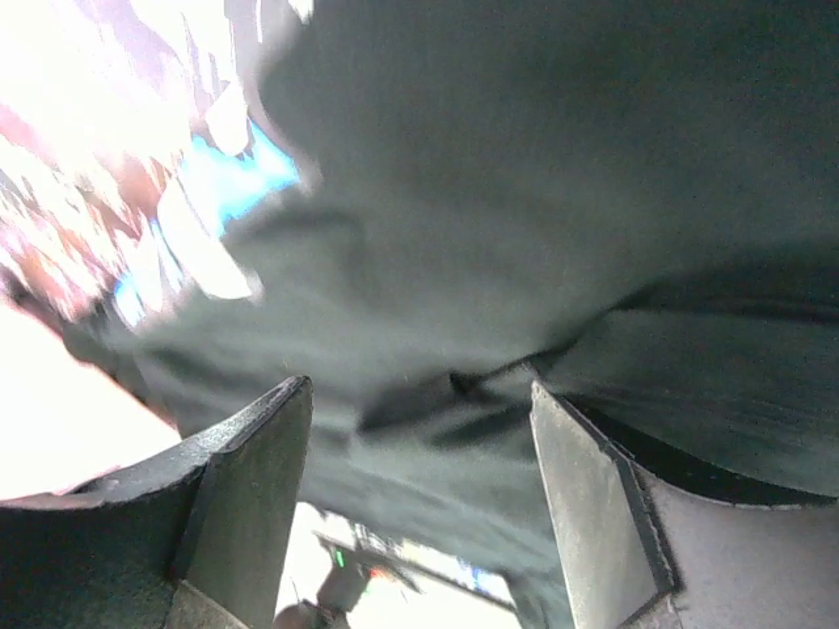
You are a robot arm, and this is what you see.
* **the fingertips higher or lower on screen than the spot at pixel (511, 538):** Higher.
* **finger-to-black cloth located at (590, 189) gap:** 75 millimetres.
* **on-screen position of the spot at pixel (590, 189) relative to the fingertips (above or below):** Above.
